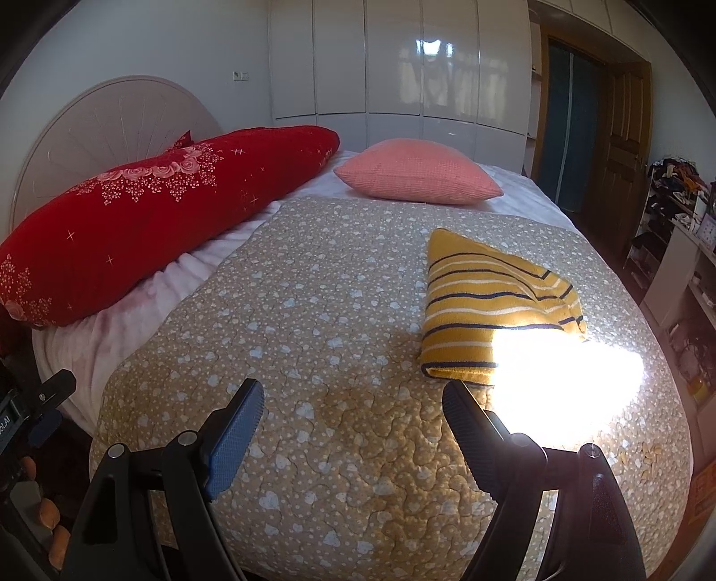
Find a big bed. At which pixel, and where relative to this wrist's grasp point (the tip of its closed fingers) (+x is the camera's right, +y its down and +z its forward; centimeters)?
(539, 206), offset (61.6, -37.2, 58.4)

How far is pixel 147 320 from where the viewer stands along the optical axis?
0.355m

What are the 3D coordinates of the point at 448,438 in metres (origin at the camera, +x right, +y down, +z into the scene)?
(0.086, 0.117, 0.217)

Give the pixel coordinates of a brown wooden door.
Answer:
[626, 134]

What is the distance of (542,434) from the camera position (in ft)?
0.672

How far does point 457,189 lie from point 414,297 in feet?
1.232

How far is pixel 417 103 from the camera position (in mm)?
1584

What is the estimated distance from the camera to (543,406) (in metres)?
0.228

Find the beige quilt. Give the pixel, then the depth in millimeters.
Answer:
[322, 313], 357 millimeters

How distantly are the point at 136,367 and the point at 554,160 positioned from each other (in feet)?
11.489

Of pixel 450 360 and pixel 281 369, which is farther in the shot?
pixel 281 369

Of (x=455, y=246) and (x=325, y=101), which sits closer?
(x=455, y=246)

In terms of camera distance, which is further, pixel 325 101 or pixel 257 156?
pixel 325 101

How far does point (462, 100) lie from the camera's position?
4.830ft

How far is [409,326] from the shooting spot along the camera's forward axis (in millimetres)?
332

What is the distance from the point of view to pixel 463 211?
62.7 cm

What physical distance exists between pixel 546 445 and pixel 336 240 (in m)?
0.475

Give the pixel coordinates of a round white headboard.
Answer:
(112, 129)

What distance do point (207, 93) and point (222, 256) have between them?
1.574 m

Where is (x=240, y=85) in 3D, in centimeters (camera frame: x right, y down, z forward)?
(-82.9, -164.2, 139.7)

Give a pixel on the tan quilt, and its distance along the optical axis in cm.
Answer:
(335, 335), 32.5 cm

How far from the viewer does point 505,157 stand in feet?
5.401
